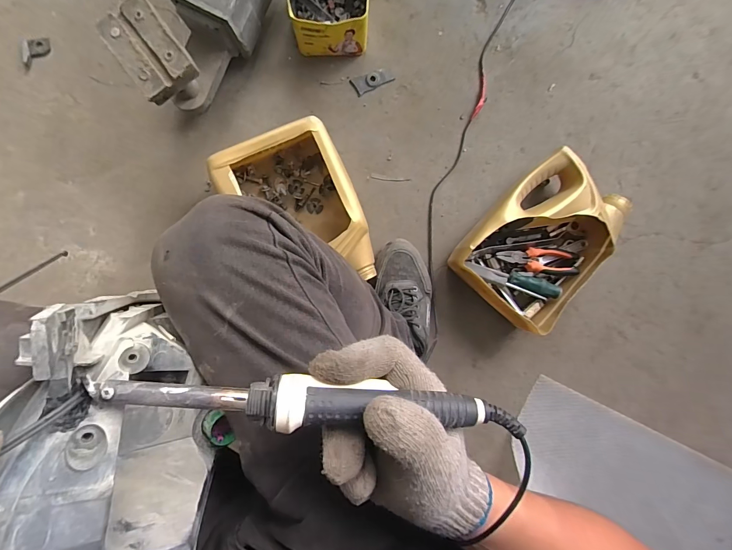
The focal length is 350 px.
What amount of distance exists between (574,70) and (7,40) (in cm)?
106.8

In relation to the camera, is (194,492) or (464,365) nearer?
(194,492)

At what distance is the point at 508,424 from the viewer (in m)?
0.210

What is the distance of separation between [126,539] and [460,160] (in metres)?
0.691

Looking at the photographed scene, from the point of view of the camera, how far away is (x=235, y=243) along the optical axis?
0.846ft

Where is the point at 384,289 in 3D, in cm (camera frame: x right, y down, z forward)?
(3.2, 2.5, 62.5)

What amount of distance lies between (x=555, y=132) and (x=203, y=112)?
668 mm

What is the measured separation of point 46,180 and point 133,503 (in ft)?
2.359

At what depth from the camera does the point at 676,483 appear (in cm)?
76.5

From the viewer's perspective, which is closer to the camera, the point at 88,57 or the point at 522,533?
the point at 522,533

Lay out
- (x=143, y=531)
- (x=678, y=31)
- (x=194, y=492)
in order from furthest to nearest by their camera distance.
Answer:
(x=678, y=31), (x=194, y=492), (x=143, y=531)

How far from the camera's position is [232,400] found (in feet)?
0.625

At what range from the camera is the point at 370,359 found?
0.672 ft

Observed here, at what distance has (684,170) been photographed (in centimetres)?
71.2

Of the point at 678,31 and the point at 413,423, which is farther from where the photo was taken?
the point at 678,31

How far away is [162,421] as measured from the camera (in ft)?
0.841

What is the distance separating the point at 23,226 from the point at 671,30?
4.302ft

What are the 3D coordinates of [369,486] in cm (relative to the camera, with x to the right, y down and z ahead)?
(0.2, 12.4, 20.5)

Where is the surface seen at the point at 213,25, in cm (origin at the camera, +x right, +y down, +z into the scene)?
(-24.1, -39.5, 55.2)

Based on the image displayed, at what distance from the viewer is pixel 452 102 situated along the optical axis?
672 millimetres

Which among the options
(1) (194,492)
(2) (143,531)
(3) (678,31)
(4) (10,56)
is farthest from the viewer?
(3) (678,31)

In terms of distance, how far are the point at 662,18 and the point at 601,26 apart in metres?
0.131

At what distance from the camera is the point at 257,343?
9.97 inches
